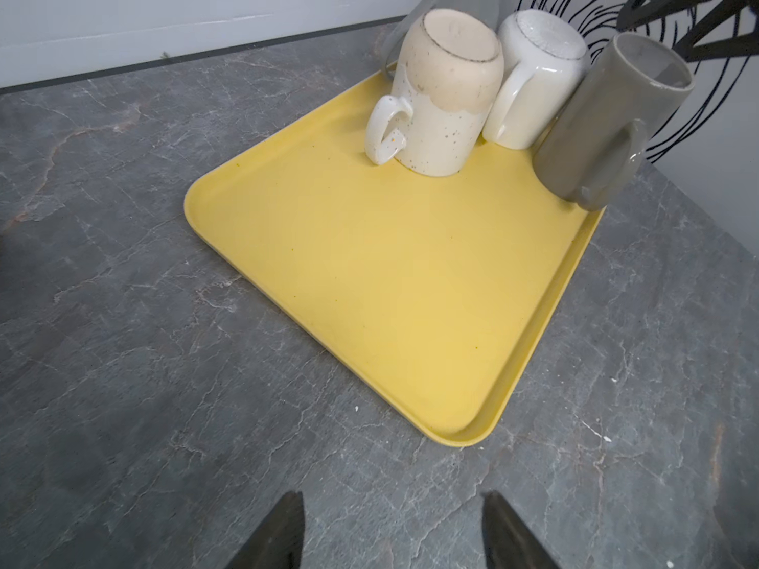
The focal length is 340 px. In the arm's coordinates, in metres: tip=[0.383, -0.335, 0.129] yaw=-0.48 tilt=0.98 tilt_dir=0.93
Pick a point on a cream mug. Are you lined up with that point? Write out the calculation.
Cream mug: pixel (436, 120)
Where the gripper would land, going straight down: (341, 511)
Gap right in the image: about 0.054 m
Gap up in the image: about 0.262 m
Image right, in the arm's axes = (cos(yaw), sin(yaw)) = (cos(-0.48), sin(-0.48)) = (0.887, -0.462)
Image up, in the arm's axes = (-sin(yaw), cos(yaw)) = (0.462, 0.887)
Move = gap right * image right + gap up * image up = 0.054 * (0.887, -0.462) + 0.262 * (0.462, 0.887) = (0.169, 0.207) m
Goal = tip + move = (0.383, -0.335) + (0.169, 0.207) = (0.552, -0.128) m
Distance to move = sqrt(0.169^2 + 0.207^2) = 0.267 m
Lined up (within 0.02 m)? 0.267 >= 0.02, so no
